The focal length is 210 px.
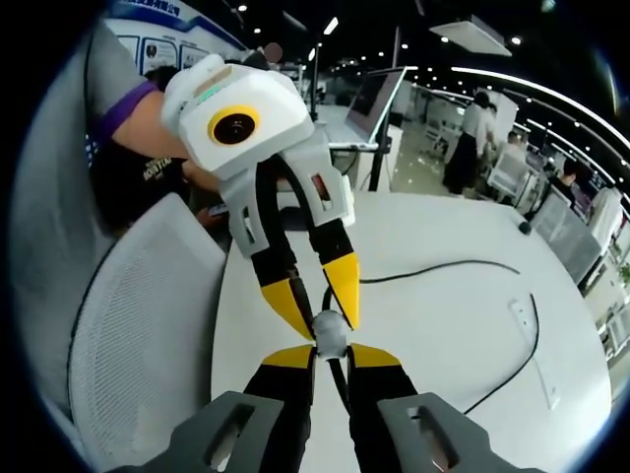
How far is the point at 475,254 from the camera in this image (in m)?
0.432

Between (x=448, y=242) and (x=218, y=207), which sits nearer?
(x=448, y=242)

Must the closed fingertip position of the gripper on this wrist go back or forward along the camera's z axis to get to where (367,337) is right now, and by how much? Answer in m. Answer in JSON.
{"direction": "forward", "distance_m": 0.154}

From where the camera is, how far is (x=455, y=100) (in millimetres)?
3411

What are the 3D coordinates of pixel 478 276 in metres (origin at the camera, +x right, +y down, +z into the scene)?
(0.354, 0.071, 0.378)

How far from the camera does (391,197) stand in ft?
1.957

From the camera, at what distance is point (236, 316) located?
0.945 feet

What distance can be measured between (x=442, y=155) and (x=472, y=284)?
4.586 meters

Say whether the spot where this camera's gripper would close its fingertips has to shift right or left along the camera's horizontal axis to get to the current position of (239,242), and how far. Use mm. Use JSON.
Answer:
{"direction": "left", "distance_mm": 62}

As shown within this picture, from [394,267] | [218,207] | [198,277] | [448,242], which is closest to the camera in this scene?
[198,277]

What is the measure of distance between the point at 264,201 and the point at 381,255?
0.316 meters

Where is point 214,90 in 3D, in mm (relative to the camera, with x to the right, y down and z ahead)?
(-54, -76, 71)

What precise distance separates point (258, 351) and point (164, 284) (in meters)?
0.166

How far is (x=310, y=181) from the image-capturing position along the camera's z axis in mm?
129

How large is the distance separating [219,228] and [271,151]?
729 mm

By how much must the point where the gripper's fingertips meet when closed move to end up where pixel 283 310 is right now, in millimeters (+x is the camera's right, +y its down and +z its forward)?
(-30, -19, 3)

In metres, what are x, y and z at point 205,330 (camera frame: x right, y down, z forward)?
(-0.189, 0.136, 0.275)

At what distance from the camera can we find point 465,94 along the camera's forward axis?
317.8 cm

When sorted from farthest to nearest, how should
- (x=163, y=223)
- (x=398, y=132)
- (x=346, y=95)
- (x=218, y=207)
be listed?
(x=346, y=95)
(x=398, y=132)
(x=218, y=207)
(x=163, y=223)

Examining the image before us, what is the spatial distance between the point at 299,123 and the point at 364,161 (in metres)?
1.820

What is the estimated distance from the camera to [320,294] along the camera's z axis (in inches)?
13.11

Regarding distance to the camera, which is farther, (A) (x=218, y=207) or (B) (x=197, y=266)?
(A) (x=218, y=207)

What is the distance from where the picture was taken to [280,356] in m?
0.088

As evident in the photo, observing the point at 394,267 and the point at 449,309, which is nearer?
the point at 449,309

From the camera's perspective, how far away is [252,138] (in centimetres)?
9.8

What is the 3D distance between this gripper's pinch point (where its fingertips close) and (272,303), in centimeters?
4.5

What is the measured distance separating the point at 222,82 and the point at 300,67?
4454 mm
